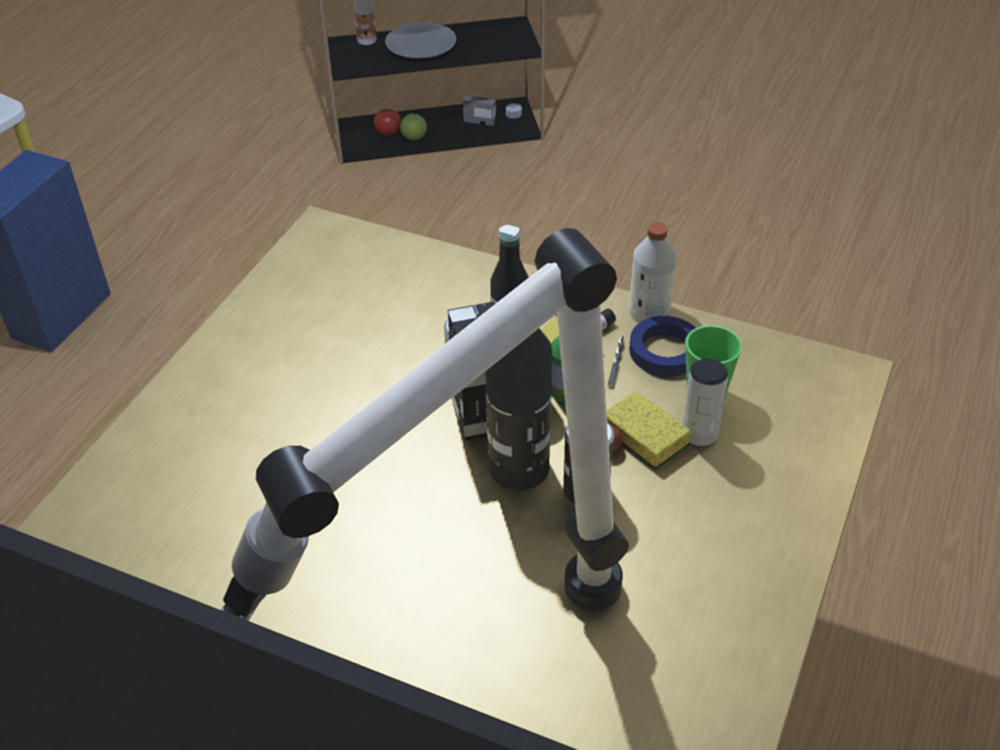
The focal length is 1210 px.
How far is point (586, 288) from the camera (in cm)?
116.2
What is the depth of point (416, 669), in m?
1.507
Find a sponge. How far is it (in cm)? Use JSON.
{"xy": [647, 430], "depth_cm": 174.4}
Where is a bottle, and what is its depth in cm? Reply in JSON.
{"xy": [652, 275], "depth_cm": 188.0}
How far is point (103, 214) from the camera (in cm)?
320.2
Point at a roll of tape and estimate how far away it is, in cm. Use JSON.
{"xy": [655, 360], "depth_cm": 186.0}
